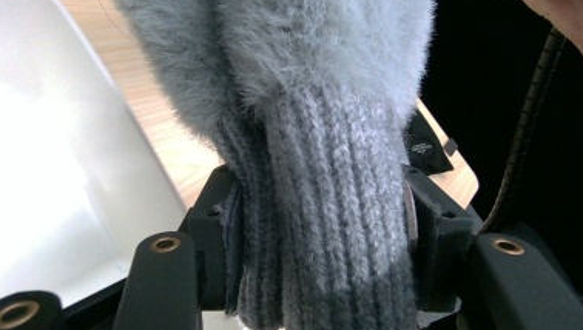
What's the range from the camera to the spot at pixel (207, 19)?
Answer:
Roughly 81 millimeters from the viewpoint.
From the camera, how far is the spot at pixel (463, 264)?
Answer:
The spot at pixel (463, 264) sits about 72 millimeters away.
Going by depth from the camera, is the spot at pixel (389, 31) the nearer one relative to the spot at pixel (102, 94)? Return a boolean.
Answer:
true
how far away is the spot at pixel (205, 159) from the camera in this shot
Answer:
308 millimeters from the camera.
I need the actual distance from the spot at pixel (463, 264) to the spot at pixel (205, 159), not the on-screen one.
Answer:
Somewhere around 264 millimeters.
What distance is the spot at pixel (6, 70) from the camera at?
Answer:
The camera is 222 millimeters from the spot at pixel (6, 70).
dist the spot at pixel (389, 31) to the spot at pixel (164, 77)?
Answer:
55 millimeters or so.
